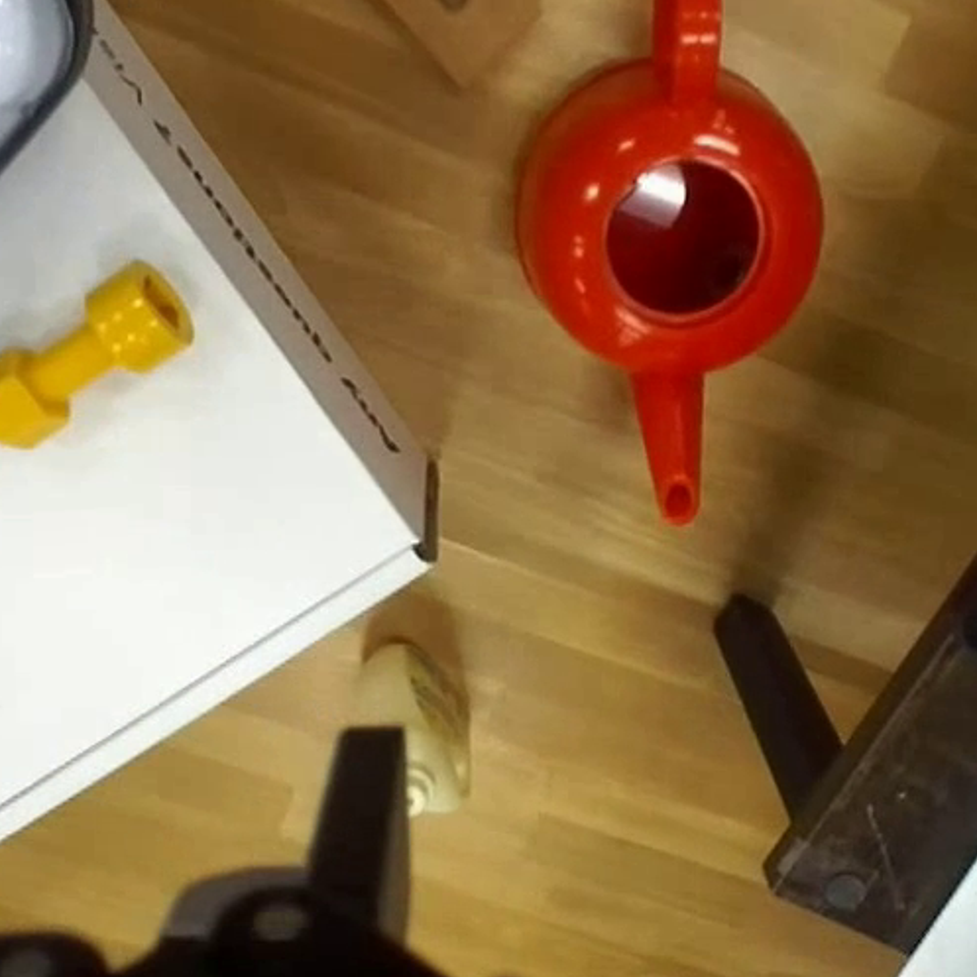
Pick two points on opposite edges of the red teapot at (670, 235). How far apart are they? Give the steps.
True span ≈ 10.2 cm
Edges: (538, 297), (815, 169)
Span in pixels = √((815 − 538)² + (297 − 169)²) = 305 px
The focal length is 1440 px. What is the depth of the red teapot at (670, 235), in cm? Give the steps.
Depth = focal length × true span / span in pixels = 1440 × 10.2 / 305 = 48.2 cm
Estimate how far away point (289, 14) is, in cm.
52.1
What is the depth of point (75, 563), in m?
0.486
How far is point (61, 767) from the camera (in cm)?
51.4
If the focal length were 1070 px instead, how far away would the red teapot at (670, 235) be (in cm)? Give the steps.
Depth = focal length × true span / span in pixels = 1070 × 10.2 / 305 = 35.8 cm
